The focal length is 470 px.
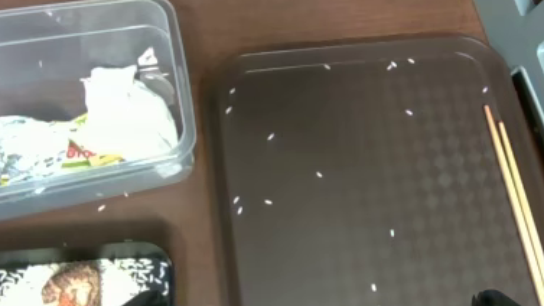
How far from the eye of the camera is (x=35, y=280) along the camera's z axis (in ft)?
1.27

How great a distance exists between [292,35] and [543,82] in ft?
0.79

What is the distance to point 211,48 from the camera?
45.5cm

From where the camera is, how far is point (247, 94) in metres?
0.44

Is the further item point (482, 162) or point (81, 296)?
point (482, 162)

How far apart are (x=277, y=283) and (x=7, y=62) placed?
0.28m

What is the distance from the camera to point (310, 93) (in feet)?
1.45

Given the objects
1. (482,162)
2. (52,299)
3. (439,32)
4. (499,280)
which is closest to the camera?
(52,299)

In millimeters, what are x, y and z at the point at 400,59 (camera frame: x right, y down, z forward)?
(128, -93, 456)

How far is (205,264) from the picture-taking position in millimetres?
396

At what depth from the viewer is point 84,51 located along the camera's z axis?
0.40 metres

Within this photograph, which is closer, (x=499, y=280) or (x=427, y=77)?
(x=499, y=280)

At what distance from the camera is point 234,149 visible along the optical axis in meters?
0.42

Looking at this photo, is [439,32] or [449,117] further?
[439,32]

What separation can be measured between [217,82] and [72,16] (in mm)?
130

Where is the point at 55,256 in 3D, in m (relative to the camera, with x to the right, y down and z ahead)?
(-0.171, 0.082, 0.393)

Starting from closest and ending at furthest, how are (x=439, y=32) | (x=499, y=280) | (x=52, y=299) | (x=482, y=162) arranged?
(x=52, y=299)
(x=499, y=280)
(x=482, y=162)
(x=439, y=32)

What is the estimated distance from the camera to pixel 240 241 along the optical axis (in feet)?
1.31

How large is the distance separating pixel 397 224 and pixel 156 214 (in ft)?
0.68

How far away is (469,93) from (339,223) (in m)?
0.19

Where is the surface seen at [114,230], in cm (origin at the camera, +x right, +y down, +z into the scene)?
(-12.8, 6.4, 40.3)

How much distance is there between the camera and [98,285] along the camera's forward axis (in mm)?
380

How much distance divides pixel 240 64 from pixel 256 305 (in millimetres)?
217
